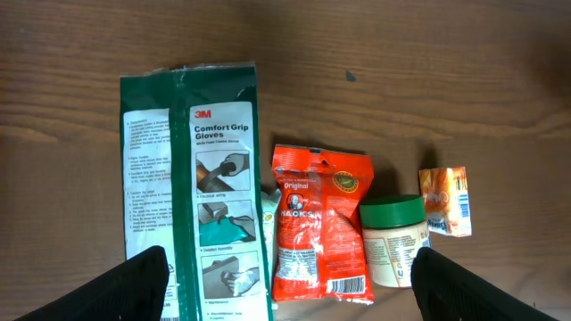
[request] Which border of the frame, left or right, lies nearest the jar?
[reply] right
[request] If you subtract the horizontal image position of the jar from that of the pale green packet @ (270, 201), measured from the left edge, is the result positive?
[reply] no
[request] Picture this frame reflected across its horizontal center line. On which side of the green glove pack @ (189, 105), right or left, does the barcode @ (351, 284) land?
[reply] right
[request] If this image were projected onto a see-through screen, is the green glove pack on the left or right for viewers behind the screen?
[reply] right
